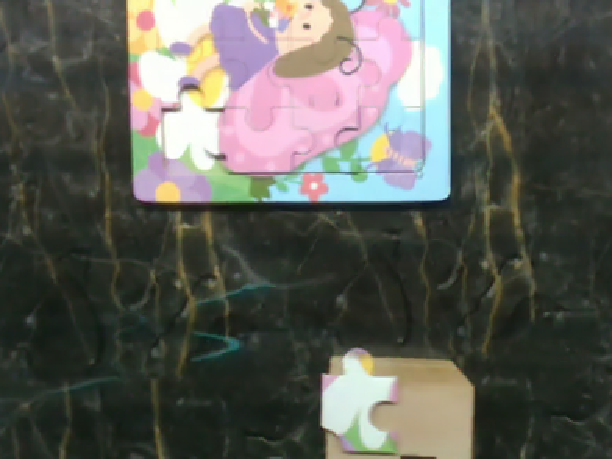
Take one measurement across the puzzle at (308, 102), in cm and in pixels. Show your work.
Actual size ≈ 14.8 cm
Edges: (130, 102), (448, 102)
Size in pixels = 448 - 130 = 318 px
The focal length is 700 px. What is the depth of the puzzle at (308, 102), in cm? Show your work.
Distance = focal length · actual size / size in pixels = 700 · 14.8 / 318 = 32.6 cm
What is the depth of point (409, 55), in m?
0.327
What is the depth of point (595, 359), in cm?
33.9
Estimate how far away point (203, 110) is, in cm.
32.6
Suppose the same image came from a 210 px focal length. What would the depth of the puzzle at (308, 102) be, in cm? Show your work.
Distance = focal length · actual size / size in pixels = 210 · 14.8 / 318 = 9.8 cm
